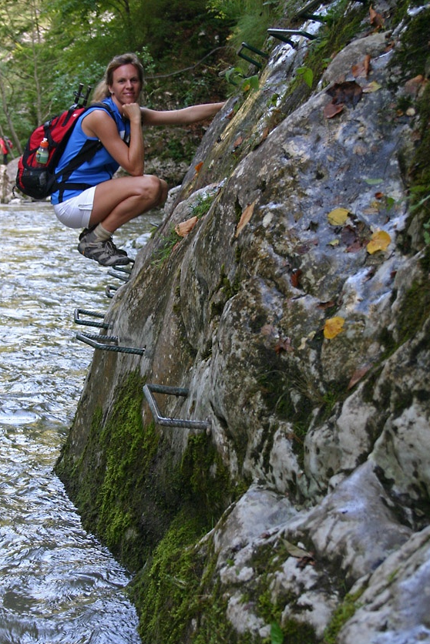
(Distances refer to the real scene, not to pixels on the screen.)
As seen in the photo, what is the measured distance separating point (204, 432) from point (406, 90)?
1526mm

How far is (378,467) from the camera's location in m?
2.06

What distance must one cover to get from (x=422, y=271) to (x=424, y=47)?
1.03m

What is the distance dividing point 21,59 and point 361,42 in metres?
35.4

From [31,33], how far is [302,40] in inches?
1301

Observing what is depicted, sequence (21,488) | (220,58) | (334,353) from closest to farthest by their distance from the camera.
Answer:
(334,353) → (21,488) → (220,58)

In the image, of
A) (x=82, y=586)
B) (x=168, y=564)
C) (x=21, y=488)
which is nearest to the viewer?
(x=168, y=564)

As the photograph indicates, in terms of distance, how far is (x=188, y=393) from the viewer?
3245 millimetres

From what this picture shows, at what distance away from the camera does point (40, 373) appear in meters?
7.07

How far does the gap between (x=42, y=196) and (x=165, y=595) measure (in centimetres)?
316

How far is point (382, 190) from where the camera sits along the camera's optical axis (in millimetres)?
2722

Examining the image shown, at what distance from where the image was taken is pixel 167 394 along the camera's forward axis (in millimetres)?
3319

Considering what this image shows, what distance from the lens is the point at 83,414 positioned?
5014 mm

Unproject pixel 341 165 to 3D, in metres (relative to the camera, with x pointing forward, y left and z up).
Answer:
(2.88, -0.49, 0.60)

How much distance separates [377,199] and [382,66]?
604 mm

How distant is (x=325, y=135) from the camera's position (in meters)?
2.96

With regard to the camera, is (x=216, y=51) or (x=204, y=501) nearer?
(x=204, y=501)

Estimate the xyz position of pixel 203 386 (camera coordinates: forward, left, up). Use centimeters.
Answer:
(306, 5, -26)

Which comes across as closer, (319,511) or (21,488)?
(319,511)

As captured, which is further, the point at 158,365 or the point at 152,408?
the point at 158,365

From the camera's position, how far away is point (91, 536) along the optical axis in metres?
4.15

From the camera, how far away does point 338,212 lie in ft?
9.13

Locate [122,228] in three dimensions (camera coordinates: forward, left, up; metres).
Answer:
(14.32, 1.79, 1.80)
